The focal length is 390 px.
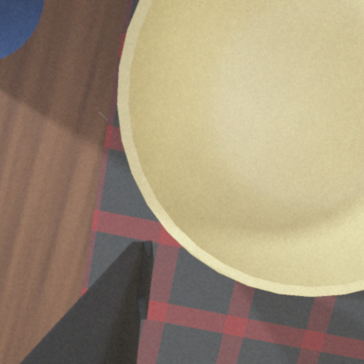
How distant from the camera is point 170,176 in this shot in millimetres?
117

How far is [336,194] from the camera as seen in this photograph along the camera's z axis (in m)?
0.124

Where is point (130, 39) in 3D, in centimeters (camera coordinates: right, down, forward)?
(-1.3, -3.7, 10.4)

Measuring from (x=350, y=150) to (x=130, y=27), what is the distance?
0.075 meters

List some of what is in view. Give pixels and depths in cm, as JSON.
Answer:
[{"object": "bowl", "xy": [320, 130], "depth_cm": 12.1}]

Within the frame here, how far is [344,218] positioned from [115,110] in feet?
0.266

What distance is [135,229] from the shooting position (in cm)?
13.6

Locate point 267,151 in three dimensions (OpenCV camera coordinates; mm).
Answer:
(27, -10, 124)

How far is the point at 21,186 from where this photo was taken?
0.139 meters

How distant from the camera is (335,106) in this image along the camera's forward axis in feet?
0.391

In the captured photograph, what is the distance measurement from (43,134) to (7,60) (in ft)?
0.083

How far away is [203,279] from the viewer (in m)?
0.138

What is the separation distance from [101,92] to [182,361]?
9.9 centimetres

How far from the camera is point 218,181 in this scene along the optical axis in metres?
0.124

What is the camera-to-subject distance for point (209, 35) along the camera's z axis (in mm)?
116
